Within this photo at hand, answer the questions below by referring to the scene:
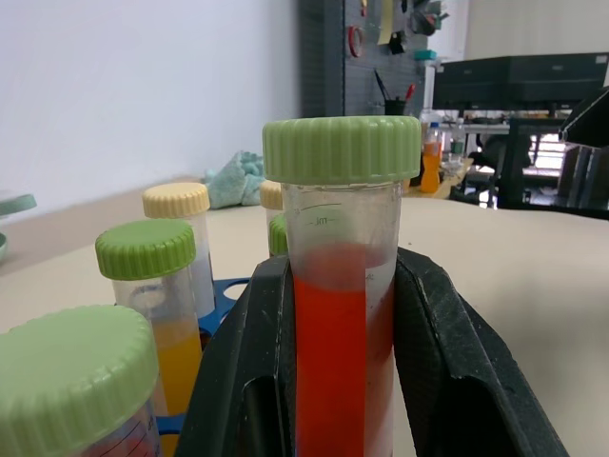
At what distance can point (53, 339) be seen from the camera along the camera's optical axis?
8.0 centimetres

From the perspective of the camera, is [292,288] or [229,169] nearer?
[292,288]

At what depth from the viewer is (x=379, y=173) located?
0.228ft

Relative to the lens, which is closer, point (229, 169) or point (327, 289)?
point (327, 289)

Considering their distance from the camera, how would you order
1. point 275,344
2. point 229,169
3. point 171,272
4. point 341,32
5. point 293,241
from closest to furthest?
point 275,344
point 293,241
point 171,272
point 229,169
point 341,32

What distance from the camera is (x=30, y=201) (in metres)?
0.366

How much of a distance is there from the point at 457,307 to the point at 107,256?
0.366ft

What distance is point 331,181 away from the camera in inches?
2.76

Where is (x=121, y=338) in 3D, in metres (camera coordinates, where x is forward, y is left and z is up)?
(0.080, 0.040, -0.023)

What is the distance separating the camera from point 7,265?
1.292 ft

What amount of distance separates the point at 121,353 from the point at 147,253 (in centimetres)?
5.6

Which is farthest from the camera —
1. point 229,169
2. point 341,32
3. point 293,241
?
point 341,32

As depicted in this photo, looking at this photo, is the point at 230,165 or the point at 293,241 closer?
the point at 293,241

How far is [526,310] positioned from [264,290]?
0.293 meters

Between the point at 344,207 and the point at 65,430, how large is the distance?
0.064 m

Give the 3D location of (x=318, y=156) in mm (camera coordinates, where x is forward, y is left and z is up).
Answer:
(69, -2, 13)

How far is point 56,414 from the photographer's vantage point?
0.209 feet

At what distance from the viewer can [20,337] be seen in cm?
8.0

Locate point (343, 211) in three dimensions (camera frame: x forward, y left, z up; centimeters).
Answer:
(7.3, -0.7, 0.3)

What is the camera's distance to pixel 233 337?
65 millimetres

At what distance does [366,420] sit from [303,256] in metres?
0.040

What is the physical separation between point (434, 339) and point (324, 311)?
25mm

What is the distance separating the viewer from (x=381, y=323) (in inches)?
3.18
